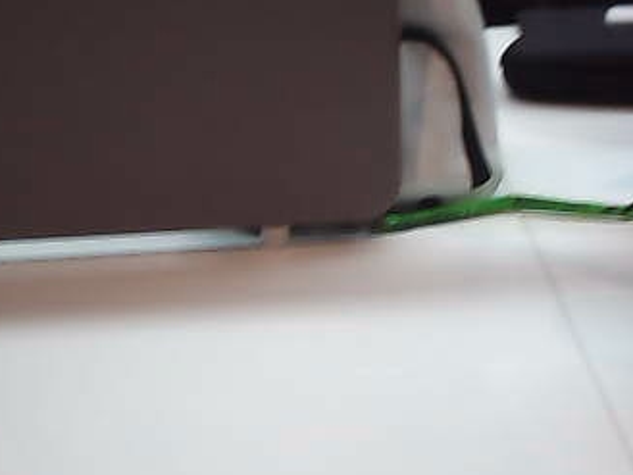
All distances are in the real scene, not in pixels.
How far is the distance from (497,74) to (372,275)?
548mm

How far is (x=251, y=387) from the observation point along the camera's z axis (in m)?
0.530

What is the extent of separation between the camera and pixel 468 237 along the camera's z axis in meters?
0.699

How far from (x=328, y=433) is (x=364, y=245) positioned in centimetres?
24.2

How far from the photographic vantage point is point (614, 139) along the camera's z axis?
0.880 m

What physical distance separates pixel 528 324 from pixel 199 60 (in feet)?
0.972

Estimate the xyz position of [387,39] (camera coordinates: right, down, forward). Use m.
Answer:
(0.050, -0.140, 0.630)

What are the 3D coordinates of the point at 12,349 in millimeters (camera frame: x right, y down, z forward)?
(-207, 76, 589)

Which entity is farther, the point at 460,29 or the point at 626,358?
the point at 460,29

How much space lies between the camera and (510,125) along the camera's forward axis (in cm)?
94.1

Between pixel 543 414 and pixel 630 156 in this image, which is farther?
pixel 630 156

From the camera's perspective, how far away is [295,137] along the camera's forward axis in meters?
0.663

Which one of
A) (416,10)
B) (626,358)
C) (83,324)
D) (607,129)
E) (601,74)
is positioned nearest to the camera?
(626,358)

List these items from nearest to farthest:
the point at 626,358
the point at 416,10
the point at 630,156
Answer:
the point at 626,358
the point at 416,10
the point at 630,156

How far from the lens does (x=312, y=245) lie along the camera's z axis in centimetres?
70.7

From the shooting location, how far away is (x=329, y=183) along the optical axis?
679 mm

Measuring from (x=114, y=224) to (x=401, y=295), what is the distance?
0.789ft

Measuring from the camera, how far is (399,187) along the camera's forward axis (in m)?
0.685

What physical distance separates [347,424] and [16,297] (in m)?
0.305

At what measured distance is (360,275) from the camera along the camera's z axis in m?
0.653

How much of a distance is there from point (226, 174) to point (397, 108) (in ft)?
0.457

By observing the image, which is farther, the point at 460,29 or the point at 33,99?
the point at 460,29

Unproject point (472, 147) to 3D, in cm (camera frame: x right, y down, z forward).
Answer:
(12.9, -7.5, 73.8)
